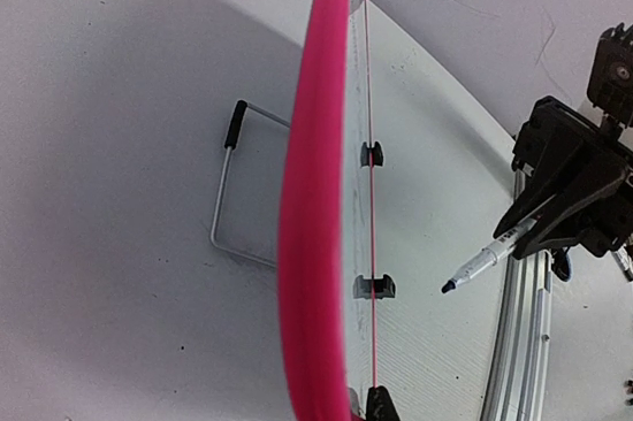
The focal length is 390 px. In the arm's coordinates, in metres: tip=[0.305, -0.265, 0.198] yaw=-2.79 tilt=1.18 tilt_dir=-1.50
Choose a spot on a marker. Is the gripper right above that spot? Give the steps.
Marker: pixel (500, 247)
Going straight down, the gripper lands at: (199, 420)
Offset right in the image ≈ 0.084 m
Offset up in the image ≈ 0.075 m
Image right, in the arm's axes = (cos(yaw), sin(yaw)) = (cos(-2.79), sin(-2.79)) = (-0.939, -0.344)
Image up, in the arm's axes = (-sin(yaw), cos(yaw)) = (0.344, -0.939)
Move = offset right · image right + offset up · image up = 0.084 · (-0.939, -0.344) + 0.075 · (0.344, -0.939) = (-0.053, -0.099) m
New position = tip + move = (0.305, -0.265) + (-0.053, -0.099) = (0.252, -0.364) m
Length of the move = √((-0.053)² + (-0.099)²) = 0.112 m
Lined up (within 0.02 m)? 0.112 ≥ 0.02, so no
